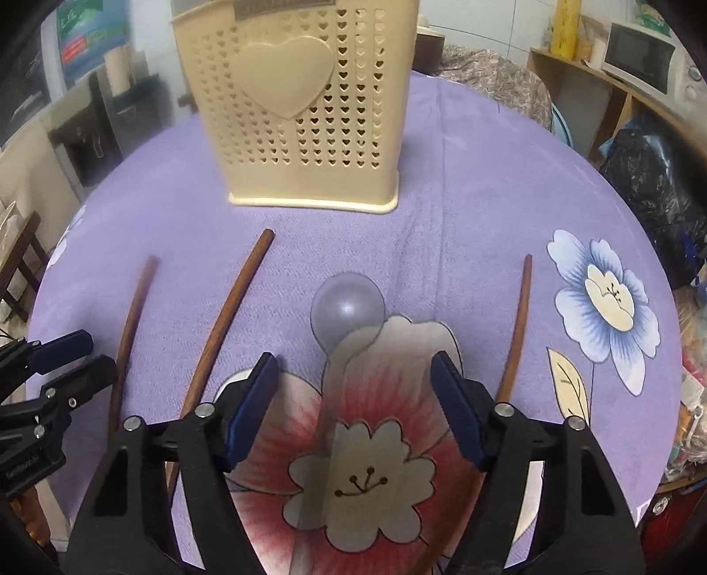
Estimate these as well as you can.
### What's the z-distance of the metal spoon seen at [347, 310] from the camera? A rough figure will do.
6 inches.

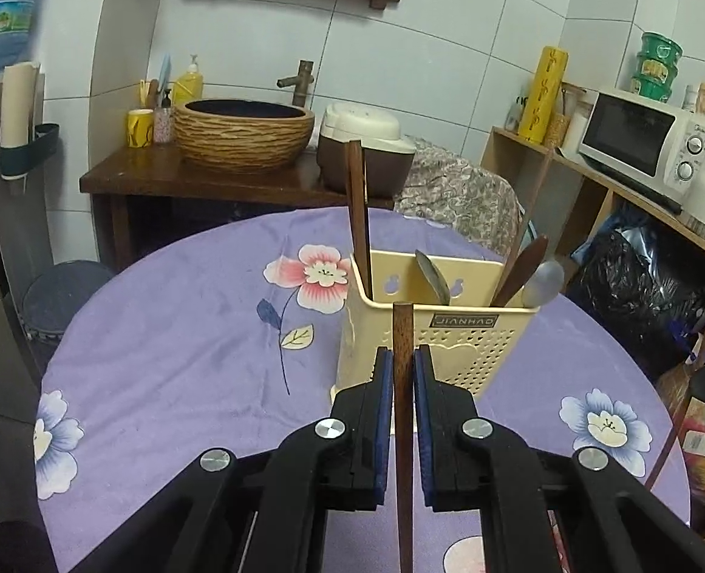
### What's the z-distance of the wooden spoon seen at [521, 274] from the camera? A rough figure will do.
9 inches.

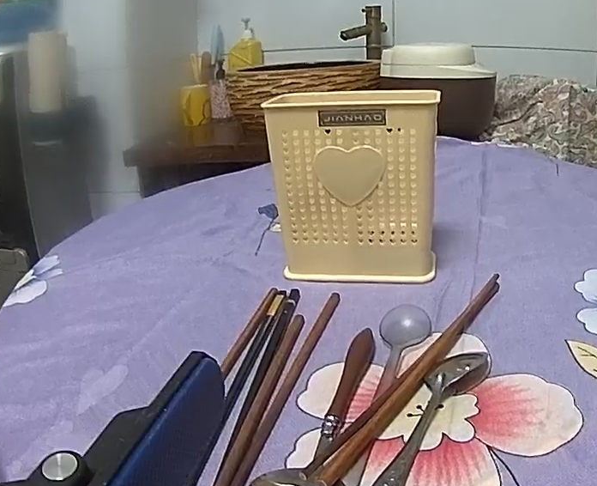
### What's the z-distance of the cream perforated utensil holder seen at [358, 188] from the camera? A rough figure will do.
17 inches.

